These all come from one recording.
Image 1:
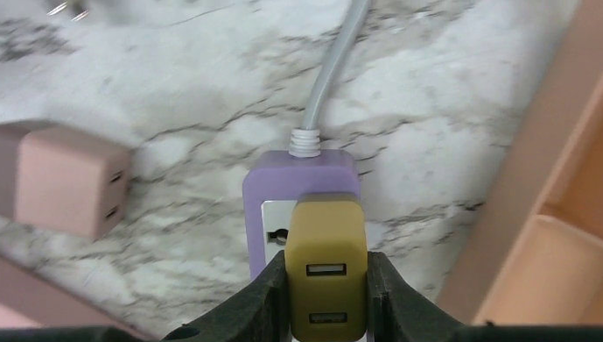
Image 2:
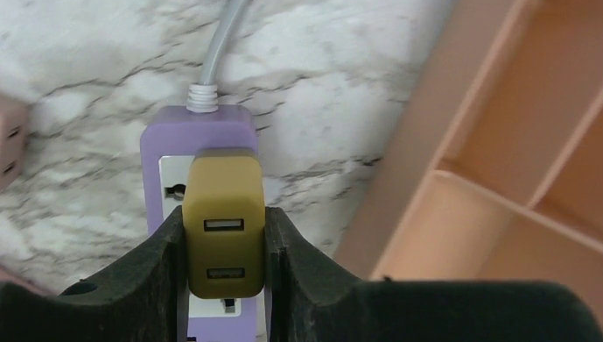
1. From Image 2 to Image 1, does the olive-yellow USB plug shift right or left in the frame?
right
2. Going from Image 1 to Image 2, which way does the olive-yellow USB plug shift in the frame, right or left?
left
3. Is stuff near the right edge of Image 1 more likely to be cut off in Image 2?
no
